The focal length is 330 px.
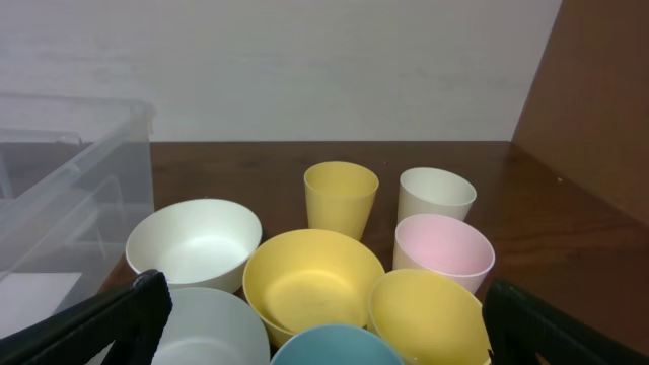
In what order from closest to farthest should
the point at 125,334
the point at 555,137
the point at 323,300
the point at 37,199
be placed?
the point at 125,334
the point at 37,199
the point at 323,300
the point at 555,137

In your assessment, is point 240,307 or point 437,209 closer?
point 240,307

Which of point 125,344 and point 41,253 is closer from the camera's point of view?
point 125,344

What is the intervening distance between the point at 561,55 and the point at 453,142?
0.776ft

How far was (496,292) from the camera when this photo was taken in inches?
3.44

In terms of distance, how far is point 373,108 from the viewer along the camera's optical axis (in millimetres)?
626

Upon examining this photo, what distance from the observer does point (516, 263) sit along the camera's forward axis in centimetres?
37.4

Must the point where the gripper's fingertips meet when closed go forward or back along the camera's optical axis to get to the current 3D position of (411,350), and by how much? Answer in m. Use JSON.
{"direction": "forward", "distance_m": 0.152}

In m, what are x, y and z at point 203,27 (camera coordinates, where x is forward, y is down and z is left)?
(0.513, -0.241, 0.186)

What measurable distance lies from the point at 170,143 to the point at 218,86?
0.447ft

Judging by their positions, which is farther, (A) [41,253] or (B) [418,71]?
(B) [418,71]

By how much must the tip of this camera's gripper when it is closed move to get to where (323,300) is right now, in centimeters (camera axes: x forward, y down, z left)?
(21.5, 7.8, -0.3)

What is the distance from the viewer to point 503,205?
48.3 cm

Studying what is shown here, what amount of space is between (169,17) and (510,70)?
61.5 cm

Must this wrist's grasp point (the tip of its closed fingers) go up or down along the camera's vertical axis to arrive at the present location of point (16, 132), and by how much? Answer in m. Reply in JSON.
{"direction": "up", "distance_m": 0.087}

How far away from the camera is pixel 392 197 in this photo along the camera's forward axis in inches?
18.97

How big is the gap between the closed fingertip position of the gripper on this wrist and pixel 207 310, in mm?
194

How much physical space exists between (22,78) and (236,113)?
1.066 feet

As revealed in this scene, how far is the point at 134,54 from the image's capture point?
51.5 cm

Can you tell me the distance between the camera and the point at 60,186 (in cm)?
22.4

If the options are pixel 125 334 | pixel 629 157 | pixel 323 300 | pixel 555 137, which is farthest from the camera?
pixel 555 137

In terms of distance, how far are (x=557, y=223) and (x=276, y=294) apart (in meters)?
0.396

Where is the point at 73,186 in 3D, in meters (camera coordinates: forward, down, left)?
(0.242, 0.004, 0.184)

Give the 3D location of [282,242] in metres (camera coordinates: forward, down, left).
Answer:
(0.314, 0.059, 0.037)

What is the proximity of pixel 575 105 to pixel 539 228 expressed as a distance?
0.274m

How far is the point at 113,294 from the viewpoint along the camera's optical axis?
3.16 inches

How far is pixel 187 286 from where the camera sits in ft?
0.849
